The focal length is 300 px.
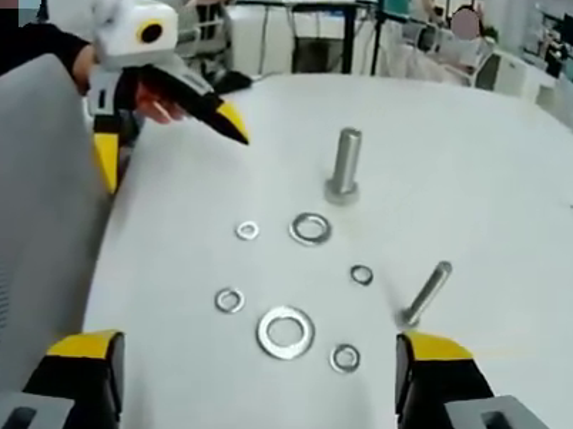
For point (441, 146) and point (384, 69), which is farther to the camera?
point (384, 69)

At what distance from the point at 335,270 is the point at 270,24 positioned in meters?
1.93

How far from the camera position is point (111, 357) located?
7.1 centimetres

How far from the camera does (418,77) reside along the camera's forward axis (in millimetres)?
1780

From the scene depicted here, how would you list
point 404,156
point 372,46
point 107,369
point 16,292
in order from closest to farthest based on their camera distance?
point 107,369 → point 16,292 → point 404,156 → point 372,46

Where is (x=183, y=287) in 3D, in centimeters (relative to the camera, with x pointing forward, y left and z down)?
(19.6, 7.0, 5.1)

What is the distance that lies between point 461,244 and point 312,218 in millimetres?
139

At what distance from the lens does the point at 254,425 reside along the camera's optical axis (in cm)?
13.2

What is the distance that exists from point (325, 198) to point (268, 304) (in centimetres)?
11.9

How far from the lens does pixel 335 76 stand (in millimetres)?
582

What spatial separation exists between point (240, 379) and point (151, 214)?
0.16 metres

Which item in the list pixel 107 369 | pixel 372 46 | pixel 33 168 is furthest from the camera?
pixel 372 46

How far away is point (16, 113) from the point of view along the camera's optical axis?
164 mm

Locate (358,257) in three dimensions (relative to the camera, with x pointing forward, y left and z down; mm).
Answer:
(226, -55, 33)

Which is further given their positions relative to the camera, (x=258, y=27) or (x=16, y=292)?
(x=258, y=27)

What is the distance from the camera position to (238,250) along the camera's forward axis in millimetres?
224

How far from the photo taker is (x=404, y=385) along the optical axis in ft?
0.25

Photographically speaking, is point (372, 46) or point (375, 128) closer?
point (375, 128)

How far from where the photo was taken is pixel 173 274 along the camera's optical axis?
0.20 metres

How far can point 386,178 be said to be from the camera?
1.010ft

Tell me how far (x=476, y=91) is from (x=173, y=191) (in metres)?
0.80

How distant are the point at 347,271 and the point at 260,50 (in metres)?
2.04

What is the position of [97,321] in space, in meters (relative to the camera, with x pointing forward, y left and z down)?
(0.166, 0.124, 0.074)
